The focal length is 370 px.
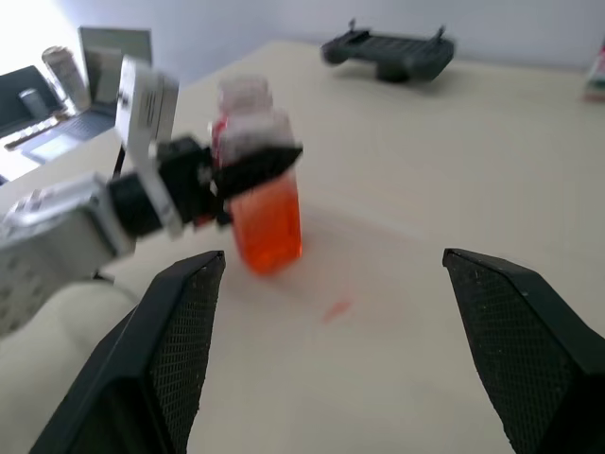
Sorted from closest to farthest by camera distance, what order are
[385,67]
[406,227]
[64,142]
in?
1. [406,227]
2. [385,67]
3. [64,142]

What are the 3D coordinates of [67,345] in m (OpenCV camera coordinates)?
(-0.196, 0.101, 0.313)

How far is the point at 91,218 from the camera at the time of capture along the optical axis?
227 mm

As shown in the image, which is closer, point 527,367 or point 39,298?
point 527,367

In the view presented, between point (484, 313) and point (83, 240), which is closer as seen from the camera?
point (484, 313)

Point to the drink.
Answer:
[267, 228]

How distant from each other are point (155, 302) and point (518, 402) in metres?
0.071

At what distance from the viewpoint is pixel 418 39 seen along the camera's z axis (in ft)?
1.859

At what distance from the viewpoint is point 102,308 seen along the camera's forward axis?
0.337 metres

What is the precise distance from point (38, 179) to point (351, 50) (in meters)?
0.526

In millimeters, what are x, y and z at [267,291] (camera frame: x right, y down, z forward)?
(-27, 56, 322)

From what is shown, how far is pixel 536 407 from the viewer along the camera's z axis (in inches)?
2.55

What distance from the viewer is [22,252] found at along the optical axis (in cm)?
21.1

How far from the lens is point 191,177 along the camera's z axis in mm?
248

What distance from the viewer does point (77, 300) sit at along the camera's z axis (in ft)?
1.151

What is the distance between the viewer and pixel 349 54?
0.590 meters

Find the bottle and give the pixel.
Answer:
(263, 194)

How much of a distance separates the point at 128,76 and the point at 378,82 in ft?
1.596

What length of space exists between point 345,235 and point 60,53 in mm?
1206
